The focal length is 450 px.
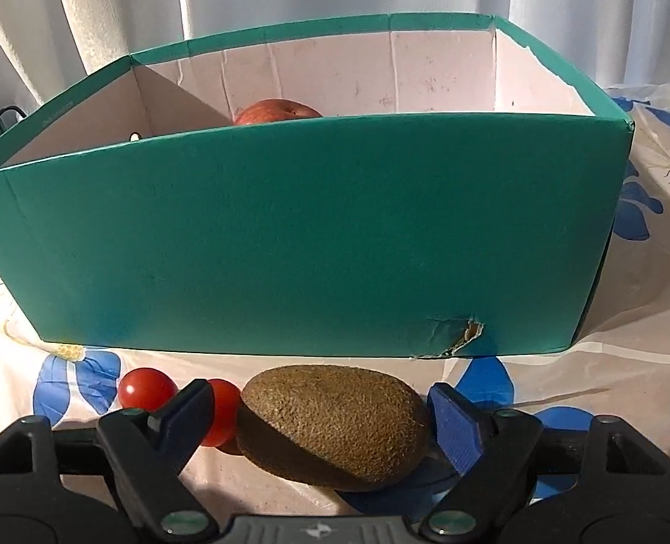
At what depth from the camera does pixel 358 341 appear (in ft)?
0.614

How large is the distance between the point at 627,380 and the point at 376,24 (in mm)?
267

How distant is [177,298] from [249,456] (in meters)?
0.079

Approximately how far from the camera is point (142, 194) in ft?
0.480

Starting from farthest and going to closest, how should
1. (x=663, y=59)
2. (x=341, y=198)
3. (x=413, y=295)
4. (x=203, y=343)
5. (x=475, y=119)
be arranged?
(x=663, y=59) → (x=203, y=343) → (x=413, y=295) → (x=341, y=198) → (x=475, y=119)

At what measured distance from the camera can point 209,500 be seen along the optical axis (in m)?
0.150

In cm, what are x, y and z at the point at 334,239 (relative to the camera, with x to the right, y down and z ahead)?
(0.0, -1.1, 15.2)

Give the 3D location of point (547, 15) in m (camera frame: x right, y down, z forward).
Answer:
(0.227, -0.272, 0.388)

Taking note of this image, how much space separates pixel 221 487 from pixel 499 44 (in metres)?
0.308

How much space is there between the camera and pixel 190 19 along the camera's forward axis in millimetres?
388

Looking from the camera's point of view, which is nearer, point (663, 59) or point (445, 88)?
point (445, 88)

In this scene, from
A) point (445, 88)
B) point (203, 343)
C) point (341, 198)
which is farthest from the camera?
point (445, 88)

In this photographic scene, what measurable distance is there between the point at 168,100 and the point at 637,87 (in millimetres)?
498

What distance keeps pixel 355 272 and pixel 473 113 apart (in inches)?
2.72

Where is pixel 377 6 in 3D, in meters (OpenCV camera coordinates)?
(0.046, -0.272, 0.407)

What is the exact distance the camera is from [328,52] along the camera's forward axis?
0.299m

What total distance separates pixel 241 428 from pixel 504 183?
110 mm

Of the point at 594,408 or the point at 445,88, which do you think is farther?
the point at 445,88

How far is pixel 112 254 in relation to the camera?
0.168m

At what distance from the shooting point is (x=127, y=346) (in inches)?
8.30

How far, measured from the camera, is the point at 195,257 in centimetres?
16.4

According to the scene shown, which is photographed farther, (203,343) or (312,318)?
(203,343)

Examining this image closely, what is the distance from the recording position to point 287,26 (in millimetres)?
288
